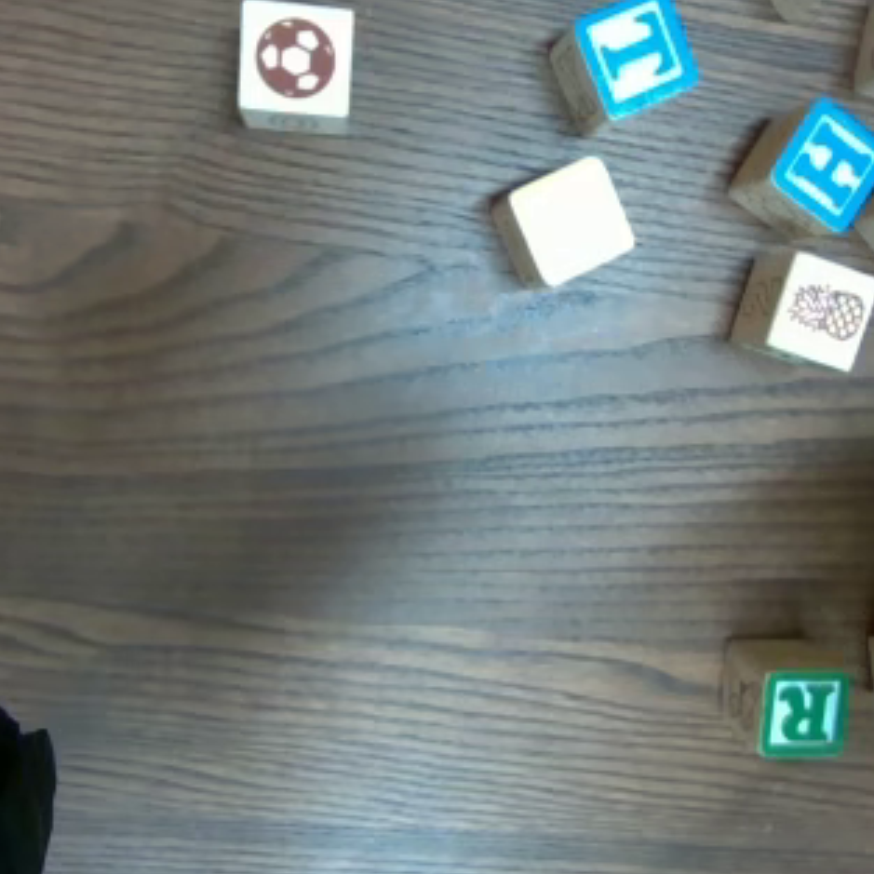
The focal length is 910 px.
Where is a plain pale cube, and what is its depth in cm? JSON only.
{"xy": [559, 216], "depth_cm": 26.3}
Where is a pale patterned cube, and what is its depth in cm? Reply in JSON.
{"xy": [291, 34], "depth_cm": 24.7}
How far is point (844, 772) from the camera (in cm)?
33.7
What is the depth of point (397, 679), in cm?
30.8
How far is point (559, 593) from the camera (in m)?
0.312
